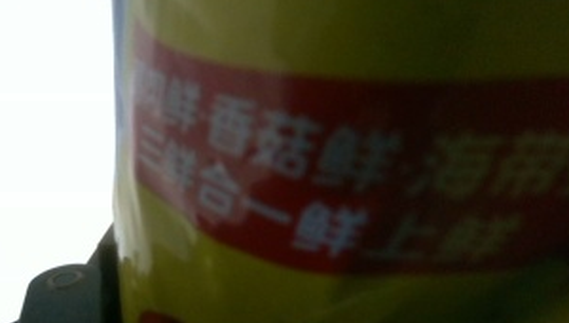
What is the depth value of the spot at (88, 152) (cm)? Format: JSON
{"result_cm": 34.5}
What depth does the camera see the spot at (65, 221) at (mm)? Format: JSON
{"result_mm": 366}
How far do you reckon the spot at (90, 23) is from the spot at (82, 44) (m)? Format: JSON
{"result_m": 0.015}
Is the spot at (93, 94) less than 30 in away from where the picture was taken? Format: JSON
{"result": true}
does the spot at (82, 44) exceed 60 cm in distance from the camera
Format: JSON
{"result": false}
